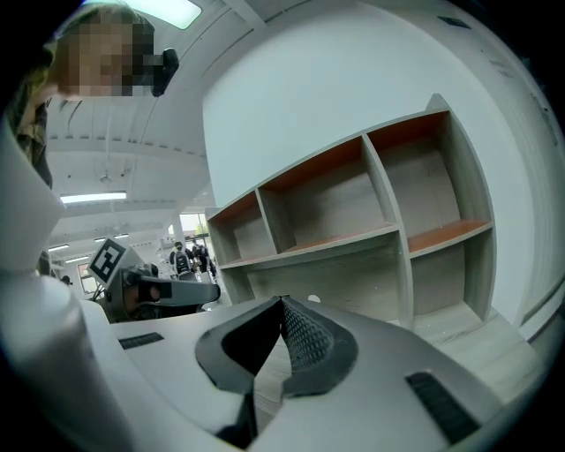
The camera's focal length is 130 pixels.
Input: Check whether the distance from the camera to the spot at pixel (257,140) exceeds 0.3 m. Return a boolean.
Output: true
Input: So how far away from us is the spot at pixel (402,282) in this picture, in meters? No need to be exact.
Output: 0.27 m
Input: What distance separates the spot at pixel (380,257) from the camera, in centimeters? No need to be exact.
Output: 34 cm
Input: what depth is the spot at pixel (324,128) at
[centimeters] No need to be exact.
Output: 39 cm
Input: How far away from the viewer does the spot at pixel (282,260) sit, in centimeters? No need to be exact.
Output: 51 cm
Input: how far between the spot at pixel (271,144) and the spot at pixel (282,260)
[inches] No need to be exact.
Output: 19 in
